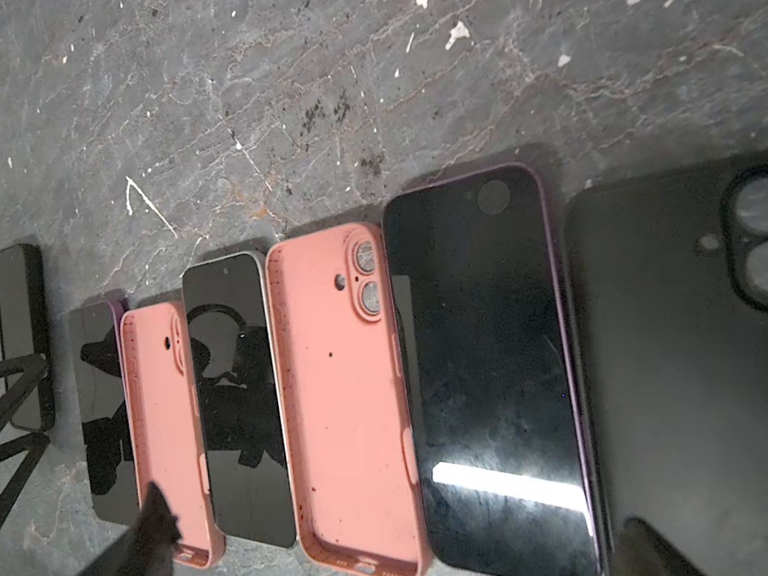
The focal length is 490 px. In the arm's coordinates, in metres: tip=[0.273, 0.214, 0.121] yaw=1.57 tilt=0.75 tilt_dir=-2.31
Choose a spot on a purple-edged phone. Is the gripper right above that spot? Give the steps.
Purple-edged phone: pixel (495, 423)
Spot straight below the gripper: (551, 404)
Error right in the image: about -0.023 m
Error up in the image: about -0.010 m
Image right, in the arm's axes = (cos(yaw), sin(yaw)) = (cos(1.57), sin(1.57)) = (0.001, 1.000)
Image up, in the arm's axes = (-sin(yaw), cos(yaw)) = (-1.000, 0.001)
Move = error right * image right + error up * image up = -0.023 * (0.001, 1.000) + (-0.010) * (-1.000, 0.001) = (0.010, -0.023) m
Goal = tip + move = (0.273, 0.214) + (0.010, -0.023) = (0.283, 0.191) m
Distance to move = sqrt(0.010^2 + (-0.023)^2) = 0.025 m
Lined up (within 0.02 m)? 0.025 >= 0.02, so no
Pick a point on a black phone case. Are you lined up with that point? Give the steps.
Black phone case: pixel (726, 389)
Spot straight below the gripper: (551, 404)
Error right in the image: about 0.053 m
Error up in the image: about 0.011 m
Image right, in the arm's axes = (cos(yaw), sin(yaw)) = (cos(1.57), sin(1.57)) = (0.001, 1.000)
Image up, in the arm's axes = (-sin(yaw), cos(yaw)) = (-1.000, 0.001)
Move = error right * image right + error up * image up = 0.053 * (0.001, 1.000) + 0.011 * (-1.000, 0.001) = (-0.011, 0.053) m
Goal = tip + move = (0.273, 0.214) + (-0.011, 0.053) = (0.262, 0.267) m
Distance to move = sqrt((-0.011)^2 + 0.053^2) = 0.054 m
Lined up (within 0.02 m)? 0.054 >= 0.02, so no
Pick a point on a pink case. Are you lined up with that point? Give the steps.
Pink case: pixel (333, 343)
Spot straight below the gripper: (551, 404)
Error right in the image: about -0.106 m
Error up in the image: about 0.013 m
Image right, in the arm's axes = (cos(yaw), sin(yaw)) = (cos(1.57), sin(1.57)) = (0.001, 1.000)
Image up, in the arm's axes = (-sin(yaw), cos(yaw)) = (-1.000, 0.001)
Move = error right * image right + error up * image up = -0.106 * (0.001, 1.000) + 0.013 * (-1.000, 0.001) = (-0.013, -0.106) m
Goal = tip + move = (0.273, 0.214) + (-0.013, -0.106) = (0.260, 0.108) m
Distance to move = sqrt((-0.013)^2 + (-0.106)^2) = 0.107 m
Lined up (within 0.02 m)? 0.107 >= 0.02, so no
